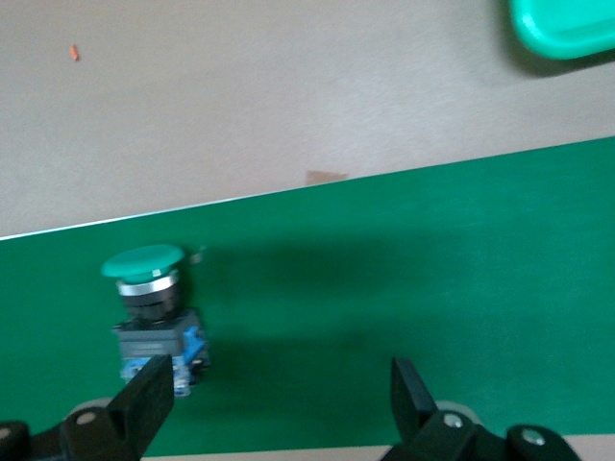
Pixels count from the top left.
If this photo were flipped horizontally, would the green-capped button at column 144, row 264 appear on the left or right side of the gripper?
right
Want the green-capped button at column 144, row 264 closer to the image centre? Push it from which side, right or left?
left
